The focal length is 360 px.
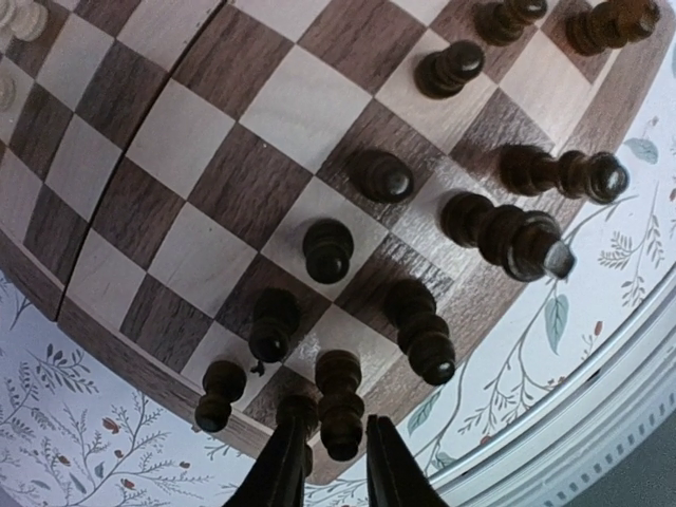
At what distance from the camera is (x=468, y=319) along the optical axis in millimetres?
123

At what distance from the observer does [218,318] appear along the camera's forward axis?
121 millimetres

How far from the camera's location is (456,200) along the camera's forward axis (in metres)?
0.109

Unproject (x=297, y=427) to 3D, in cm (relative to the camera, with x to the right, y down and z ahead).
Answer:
(-1.0, 4.6, 8.4)

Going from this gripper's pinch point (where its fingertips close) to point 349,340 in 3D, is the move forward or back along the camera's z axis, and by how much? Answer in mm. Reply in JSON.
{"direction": "forward", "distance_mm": 30}

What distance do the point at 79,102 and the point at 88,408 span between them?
16.8 centimetres

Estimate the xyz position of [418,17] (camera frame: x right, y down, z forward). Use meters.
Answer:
(0.027, -0.074, 0.097)

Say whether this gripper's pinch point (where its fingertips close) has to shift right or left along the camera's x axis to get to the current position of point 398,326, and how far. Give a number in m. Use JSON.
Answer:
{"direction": "right", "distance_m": 0.019}

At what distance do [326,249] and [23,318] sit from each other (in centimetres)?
18.9

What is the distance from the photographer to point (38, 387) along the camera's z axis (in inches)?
6.33

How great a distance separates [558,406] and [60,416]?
0.303 metres

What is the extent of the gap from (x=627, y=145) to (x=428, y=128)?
116 millimetres

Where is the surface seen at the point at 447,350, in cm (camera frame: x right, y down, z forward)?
(2.8, 2.5, 8.4)

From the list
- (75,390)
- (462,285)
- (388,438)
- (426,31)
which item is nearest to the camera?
(388,438)

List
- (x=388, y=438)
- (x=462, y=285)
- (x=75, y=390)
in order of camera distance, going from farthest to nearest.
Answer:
(x=75, y=390) > (x=462, y=285) > (x=388, y=438)

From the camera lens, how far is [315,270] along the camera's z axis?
0.090m

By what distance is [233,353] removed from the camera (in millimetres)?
124

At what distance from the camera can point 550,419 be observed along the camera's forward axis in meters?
0.167

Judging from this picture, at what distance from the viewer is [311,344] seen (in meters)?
0.124

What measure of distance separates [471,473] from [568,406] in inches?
2.75

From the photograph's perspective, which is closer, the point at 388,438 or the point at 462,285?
the point at 388,438

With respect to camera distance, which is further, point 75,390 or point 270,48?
point 75,390

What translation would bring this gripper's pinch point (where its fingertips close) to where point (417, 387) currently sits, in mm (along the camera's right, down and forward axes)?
(32, 2, 36)

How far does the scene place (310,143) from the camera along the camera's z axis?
10.7 cm

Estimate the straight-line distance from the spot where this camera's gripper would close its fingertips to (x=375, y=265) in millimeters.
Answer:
53

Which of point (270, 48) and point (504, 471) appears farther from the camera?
point (504, 471)

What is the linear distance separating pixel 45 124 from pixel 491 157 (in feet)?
0.537
